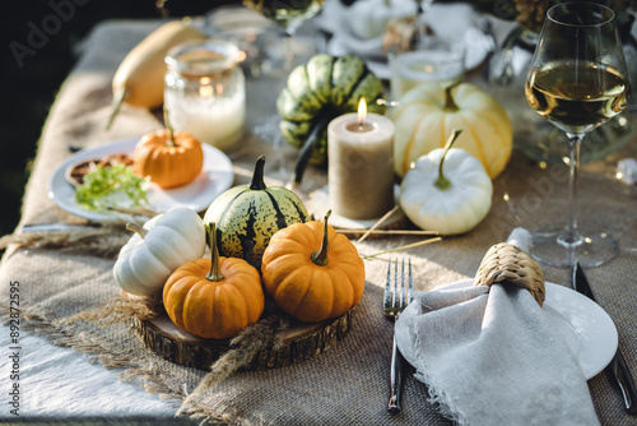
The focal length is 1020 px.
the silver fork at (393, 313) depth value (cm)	101.8
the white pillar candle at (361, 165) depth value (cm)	115.0
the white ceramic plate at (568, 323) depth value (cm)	96.3
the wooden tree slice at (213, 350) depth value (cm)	95.7
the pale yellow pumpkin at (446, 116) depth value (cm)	121.9
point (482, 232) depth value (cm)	116.7
